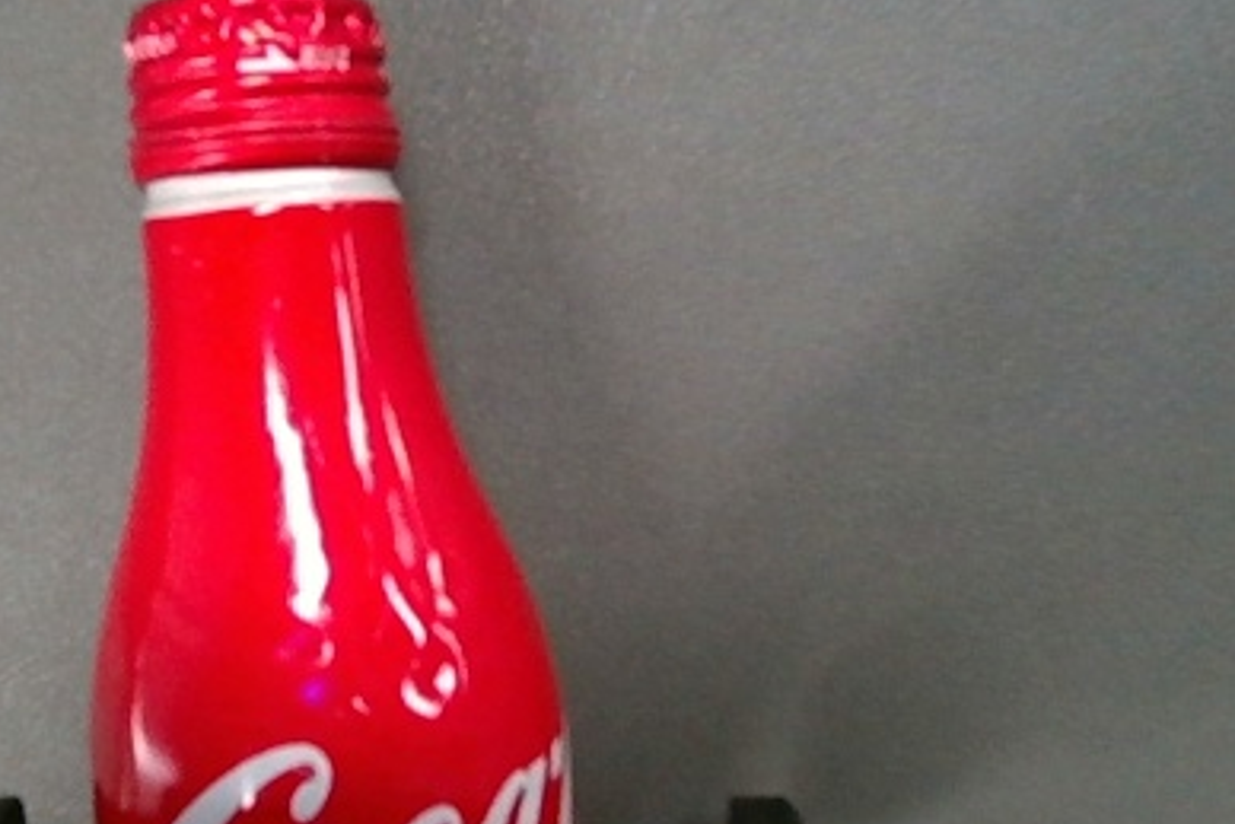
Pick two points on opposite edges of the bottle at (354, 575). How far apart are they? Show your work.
Real size ≈ 4.1 cm
Endpoints: (112, 590), (516, 566)
Apparent size = √((516 − 112)² + (590 − 566)²) = 405 px
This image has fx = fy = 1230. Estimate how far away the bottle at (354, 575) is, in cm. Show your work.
Distance = focal length × real size / apparent size = 1230 × 4.1 / 405 = 12.5 cm
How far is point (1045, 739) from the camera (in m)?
0.157
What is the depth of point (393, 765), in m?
0.111
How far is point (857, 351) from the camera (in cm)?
15.4
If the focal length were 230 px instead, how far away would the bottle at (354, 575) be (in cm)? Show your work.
Distance = focal length × real size / apparent size = 230 × 4.1 / 405 = 2.3 cm
